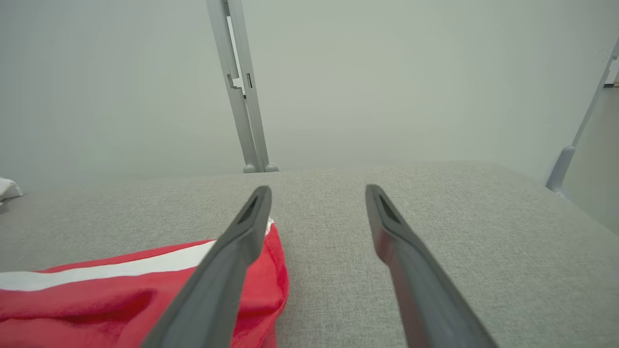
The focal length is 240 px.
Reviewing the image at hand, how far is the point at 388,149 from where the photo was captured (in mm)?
712

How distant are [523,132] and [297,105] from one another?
67.0 centimetres

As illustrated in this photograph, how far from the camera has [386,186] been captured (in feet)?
1.154

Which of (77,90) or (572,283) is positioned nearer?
(572,283)

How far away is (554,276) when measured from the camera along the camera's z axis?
0.208 metres

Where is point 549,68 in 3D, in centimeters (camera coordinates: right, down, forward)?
(63.9, -28.0, 59.9)

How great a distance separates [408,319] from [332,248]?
0.191 m

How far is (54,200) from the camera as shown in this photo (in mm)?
390

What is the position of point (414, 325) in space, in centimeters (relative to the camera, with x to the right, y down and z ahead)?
(2.8, 3.9, 6.1)

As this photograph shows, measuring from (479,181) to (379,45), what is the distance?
1.324 ft

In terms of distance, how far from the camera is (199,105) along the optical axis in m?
0.659

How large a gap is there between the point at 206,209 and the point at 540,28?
0.856 m

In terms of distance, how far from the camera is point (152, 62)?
605 millimetres

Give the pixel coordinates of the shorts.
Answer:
(120,284)

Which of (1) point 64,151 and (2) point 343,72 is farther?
(1) point 64,151

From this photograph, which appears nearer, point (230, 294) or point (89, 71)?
point (230, 294)

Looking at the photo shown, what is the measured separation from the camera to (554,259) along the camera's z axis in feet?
0.735

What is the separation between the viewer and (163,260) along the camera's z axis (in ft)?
0.753
